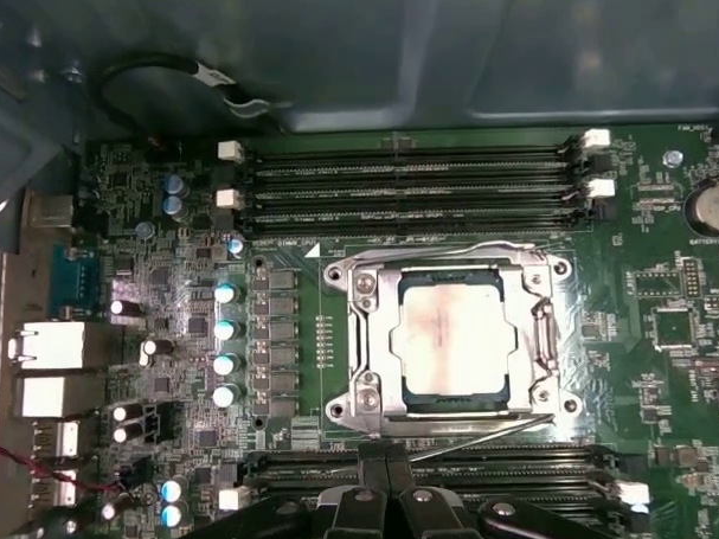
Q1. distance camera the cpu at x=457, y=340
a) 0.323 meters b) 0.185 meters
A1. b

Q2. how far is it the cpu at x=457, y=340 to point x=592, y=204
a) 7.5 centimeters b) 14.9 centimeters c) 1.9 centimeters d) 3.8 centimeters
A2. a

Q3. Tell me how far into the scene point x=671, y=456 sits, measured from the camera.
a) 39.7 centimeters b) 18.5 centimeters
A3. b

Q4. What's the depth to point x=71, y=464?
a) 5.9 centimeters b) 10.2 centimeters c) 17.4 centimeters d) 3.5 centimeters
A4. c

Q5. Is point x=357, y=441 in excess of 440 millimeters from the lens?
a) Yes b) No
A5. b

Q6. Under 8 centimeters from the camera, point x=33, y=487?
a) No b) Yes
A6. a

